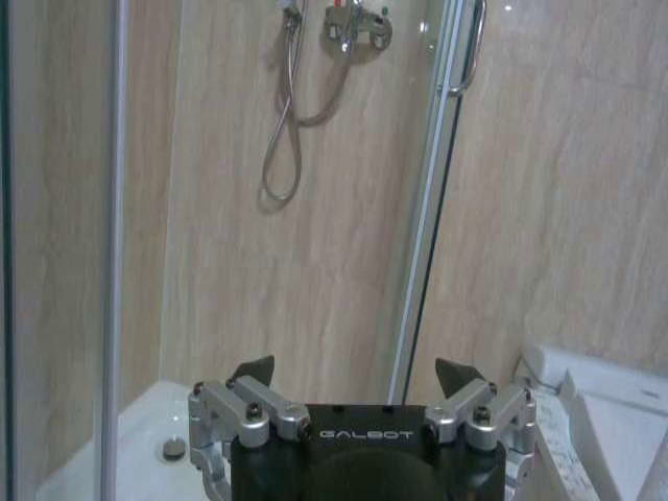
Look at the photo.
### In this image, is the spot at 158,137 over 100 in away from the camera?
no

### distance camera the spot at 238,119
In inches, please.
43.8

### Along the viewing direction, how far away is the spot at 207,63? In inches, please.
43.6

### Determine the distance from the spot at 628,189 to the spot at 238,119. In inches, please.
48.3

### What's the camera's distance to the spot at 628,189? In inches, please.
40.3

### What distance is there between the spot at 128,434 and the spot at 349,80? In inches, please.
42.2

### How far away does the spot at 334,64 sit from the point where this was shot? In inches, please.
42.1

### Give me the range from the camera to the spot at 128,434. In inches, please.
40.8

